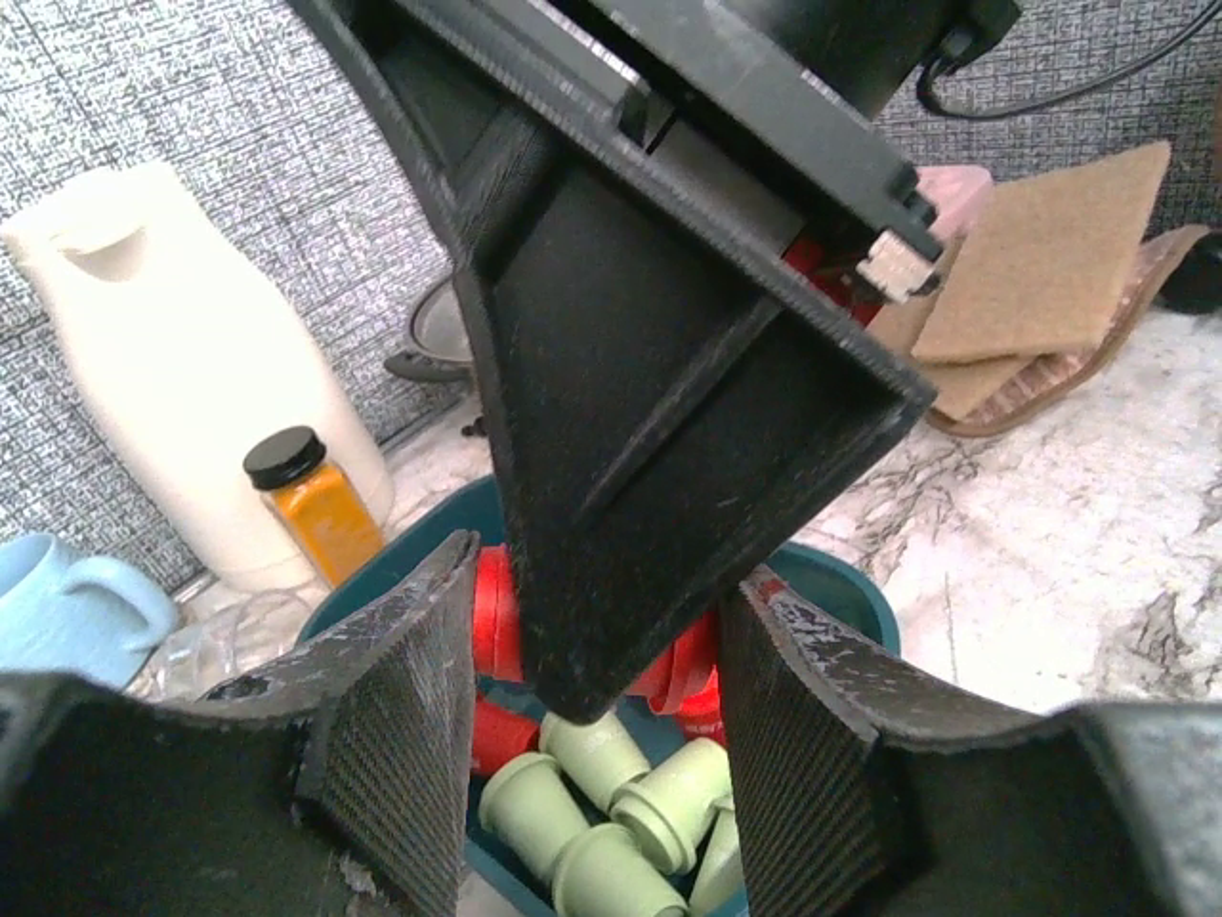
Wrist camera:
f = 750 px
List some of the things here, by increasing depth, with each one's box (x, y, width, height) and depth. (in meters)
light green cup: [552, 823, 137, 94]; 0.246 m
light green cup: [611, 737, 120, 138]; 0.260 m
light green cup: [479, 753, 109, 132]; 0.277 m
white plastic jug: [0, 162, 393, 430]; 0.397 m
orange spice bottle: [242, 426, 142, 160]; 0.409 m
brown cloth: [911, 141, 259, 224]; 0.410 m
light blue mug: [0, 533, 178, 155]; 0.428 m
clear glass cup: [128, 590, 183, 113]; 0.439 m

